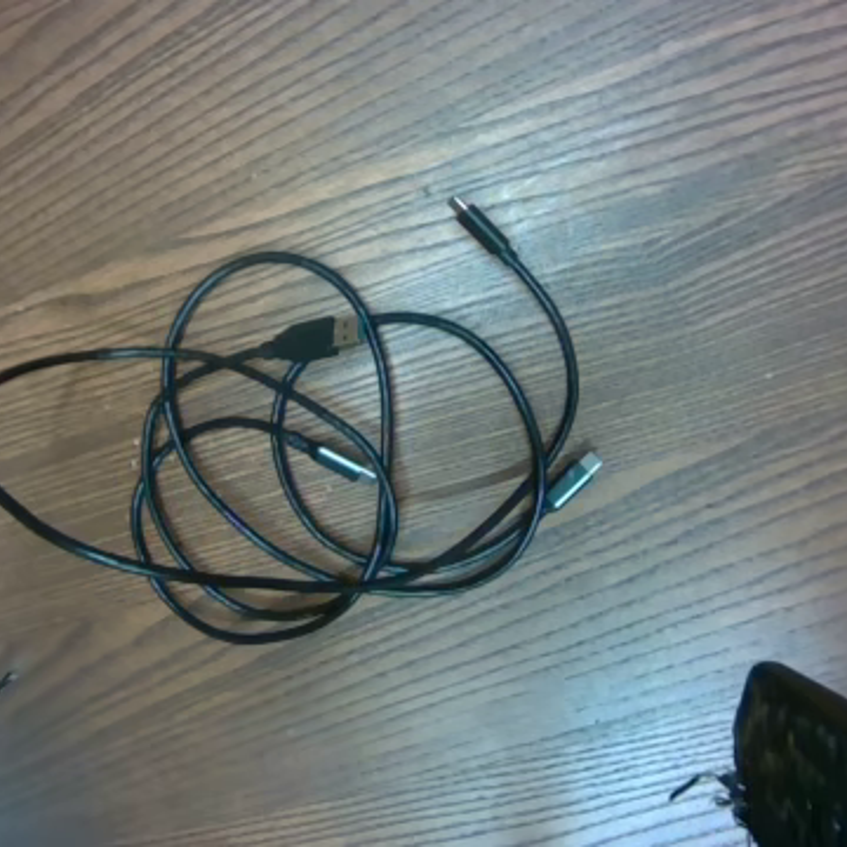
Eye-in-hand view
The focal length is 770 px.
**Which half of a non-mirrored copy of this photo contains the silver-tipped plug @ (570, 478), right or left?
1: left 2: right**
2

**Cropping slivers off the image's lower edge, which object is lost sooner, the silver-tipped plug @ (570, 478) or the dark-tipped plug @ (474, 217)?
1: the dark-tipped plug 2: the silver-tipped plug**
2

